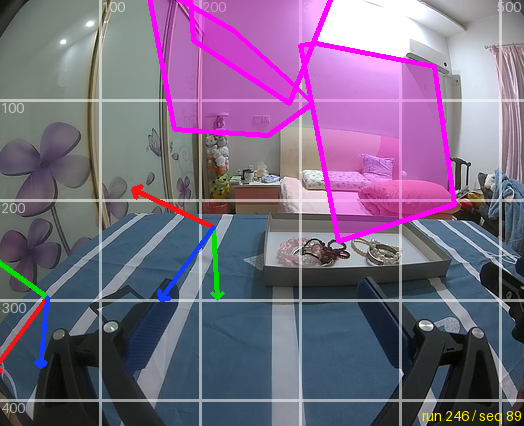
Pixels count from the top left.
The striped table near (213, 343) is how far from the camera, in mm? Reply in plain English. Approximately 196 millimetres.
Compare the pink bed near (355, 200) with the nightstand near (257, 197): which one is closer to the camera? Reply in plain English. The pink bed, I think.
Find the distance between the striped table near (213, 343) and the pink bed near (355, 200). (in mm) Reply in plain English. 1709 millimetres
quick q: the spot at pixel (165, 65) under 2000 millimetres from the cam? Yes
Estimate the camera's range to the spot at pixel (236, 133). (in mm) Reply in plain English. 2256 millimetres.
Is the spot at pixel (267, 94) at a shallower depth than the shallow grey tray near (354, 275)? No
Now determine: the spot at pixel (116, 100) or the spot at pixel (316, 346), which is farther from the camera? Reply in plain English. It would be the spot at pixel (116, 100).
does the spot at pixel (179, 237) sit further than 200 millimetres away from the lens Yes
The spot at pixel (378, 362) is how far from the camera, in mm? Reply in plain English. 159 millimetres, roughly.
